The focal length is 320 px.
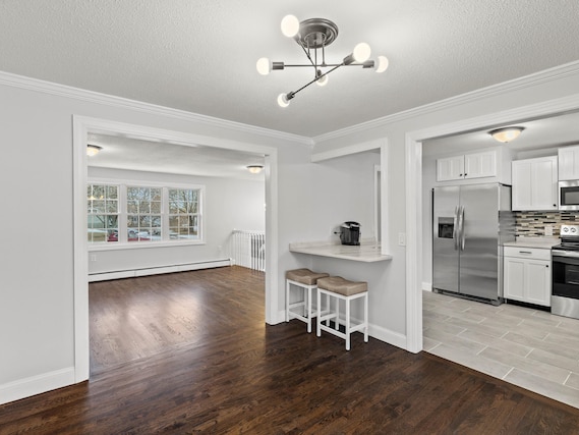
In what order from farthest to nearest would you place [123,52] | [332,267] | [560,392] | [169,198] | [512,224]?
[169,198] > [512,224] > [332,267] > [560,392] > [123,52]

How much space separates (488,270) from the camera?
4.65 meters

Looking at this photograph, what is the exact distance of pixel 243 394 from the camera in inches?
96.1

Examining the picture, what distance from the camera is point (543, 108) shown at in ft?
7.59

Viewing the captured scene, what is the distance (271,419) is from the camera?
7.07ft

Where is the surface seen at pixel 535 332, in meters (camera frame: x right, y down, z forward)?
(2.77, 1.29, 3.61)

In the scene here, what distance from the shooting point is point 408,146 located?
312 cm

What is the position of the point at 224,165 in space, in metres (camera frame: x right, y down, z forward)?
(-1.32, -1.05, 6.47)

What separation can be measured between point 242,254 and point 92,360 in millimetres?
5305

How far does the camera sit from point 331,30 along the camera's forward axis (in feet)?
5.57

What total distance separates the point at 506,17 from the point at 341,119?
1.82m

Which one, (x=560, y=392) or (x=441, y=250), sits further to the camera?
(x=441, y=250)

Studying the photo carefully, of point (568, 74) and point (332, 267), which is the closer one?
point (568, 74)

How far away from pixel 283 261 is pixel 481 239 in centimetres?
299

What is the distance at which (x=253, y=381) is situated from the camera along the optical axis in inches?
103

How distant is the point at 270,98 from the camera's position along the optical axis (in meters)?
2.75

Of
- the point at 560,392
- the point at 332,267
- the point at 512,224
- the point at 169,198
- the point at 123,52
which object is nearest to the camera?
the point at 123,52

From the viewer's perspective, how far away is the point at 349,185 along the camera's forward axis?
15.2 ft

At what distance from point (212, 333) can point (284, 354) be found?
99cm

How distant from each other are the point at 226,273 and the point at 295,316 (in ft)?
12.3

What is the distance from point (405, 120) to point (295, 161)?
1.43m

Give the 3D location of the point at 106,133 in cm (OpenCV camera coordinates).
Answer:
(-159, -72, 278)

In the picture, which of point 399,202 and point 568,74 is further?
point 399,202
